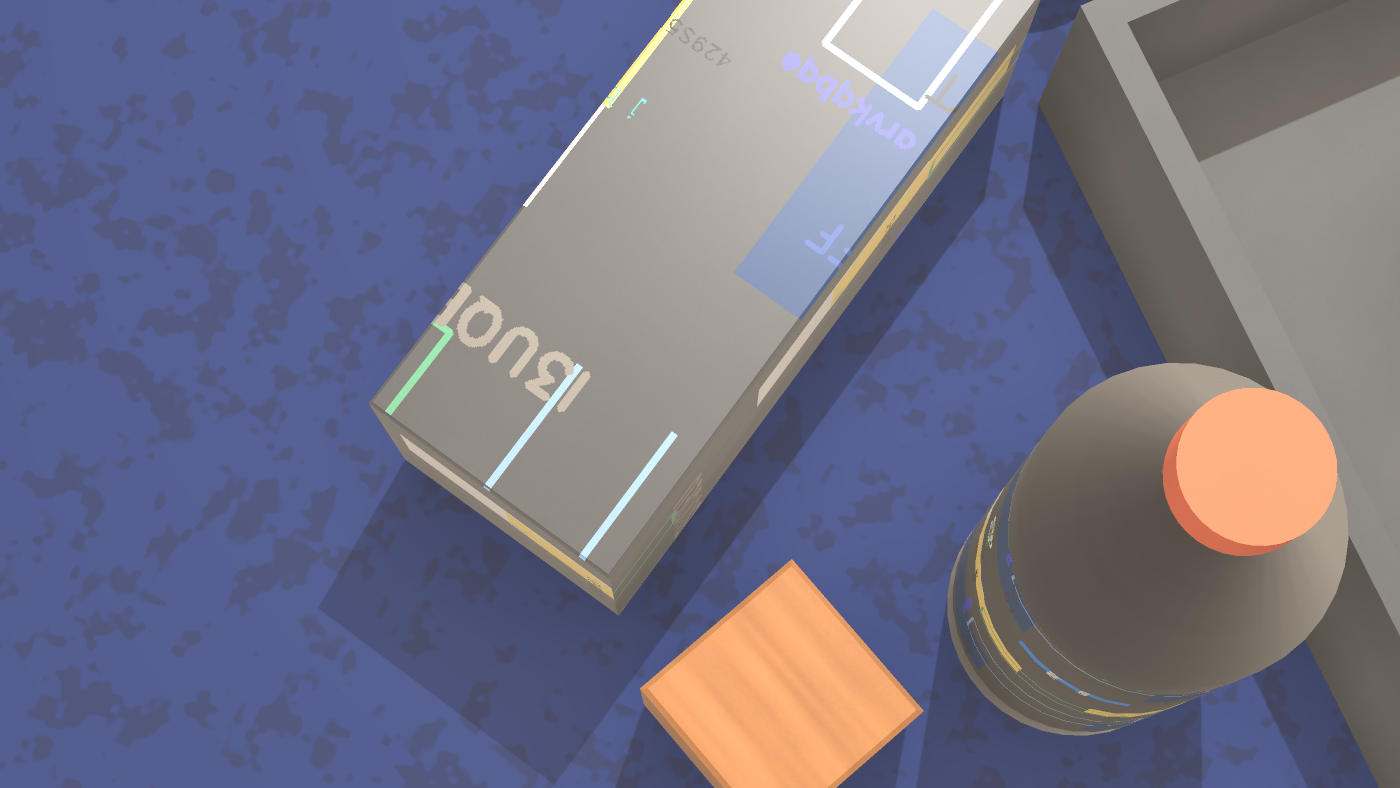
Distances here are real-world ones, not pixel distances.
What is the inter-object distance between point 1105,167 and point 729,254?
119 millimetres

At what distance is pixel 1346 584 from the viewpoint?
1.928ft

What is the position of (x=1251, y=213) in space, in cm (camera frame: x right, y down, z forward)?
(15.7, -5.2, 66.3)

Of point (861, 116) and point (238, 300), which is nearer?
point (861, 116)

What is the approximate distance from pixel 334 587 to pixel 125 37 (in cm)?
17.4

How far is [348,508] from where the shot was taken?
647 mm

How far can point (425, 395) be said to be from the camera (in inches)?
22.70

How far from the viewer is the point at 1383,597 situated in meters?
0.567

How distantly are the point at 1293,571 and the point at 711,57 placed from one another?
21.2 cm

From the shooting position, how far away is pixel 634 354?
22.80 inches

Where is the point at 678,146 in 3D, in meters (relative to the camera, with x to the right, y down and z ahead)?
(-0.005, -0.063, 0.591)

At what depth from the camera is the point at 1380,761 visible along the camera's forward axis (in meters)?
0.621

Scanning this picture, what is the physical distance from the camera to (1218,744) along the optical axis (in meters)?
0.634

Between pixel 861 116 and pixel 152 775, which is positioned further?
pixel 152 775

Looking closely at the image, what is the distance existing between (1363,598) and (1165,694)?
9.5 cm

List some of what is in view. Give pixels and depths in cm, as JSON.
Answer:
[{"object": "block", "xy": [779, 693], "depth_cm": 58.6}]

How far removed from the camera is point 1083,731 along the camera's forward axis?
2.031 feet
